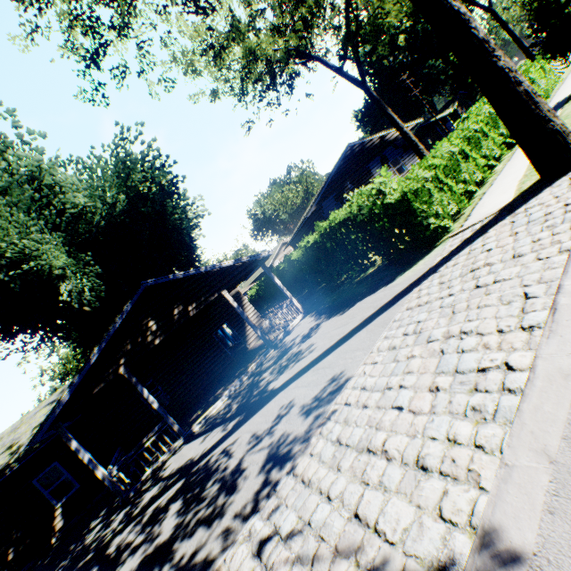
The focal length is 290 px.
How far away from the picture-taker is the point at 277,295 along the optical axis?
29.0m

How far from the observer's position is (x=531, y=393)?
2.91 m

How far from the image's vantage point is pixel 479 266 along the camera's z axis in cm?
581

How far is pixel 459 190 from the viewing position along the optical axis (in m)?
10.0

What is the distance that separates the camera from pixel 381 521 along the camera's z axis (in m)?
2.90

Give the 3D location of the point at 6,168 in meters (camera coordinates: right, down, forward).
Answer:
(-18.84, -7.93, 19.30)

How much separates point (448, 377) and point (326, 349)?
470 centimetres

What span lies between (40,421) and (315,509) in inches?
677

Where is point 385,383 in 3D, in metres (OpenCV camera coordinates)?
(1.69, 1.65, 4.82)

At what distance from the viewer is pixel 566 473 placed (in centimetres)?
221

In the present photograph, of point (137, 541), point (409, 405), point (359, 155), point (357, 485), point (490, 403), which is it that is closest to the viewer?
point (490, 403)

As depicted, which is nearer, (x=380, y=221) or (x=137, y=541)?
(x=137, y=541)

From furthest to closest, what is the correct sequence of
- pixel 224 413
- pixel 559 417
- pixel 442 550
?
1. pixel 224 413
2. pixel 559 417
3. pixel 442 550

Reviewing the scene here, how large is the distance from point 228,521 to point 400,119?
273 ft

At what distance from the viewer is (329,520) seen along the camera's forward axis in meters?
3.32

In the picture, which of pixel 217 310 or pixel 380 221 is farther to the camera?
pixel 217 310

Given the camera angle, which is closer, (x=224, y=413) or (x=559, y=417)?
(x=559, y=417)

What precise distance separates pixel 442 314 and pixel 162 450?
12231mm

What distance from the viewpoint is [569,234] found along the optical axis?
4.65 m

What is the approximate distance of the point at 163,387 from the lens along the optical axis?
15.5 meters

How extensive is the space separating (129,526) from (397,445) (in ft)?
27.6

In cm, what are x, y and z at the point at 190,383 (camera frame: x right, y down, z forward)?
(-536, 551, 1609)

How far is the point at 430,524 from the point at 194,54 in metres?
26.9
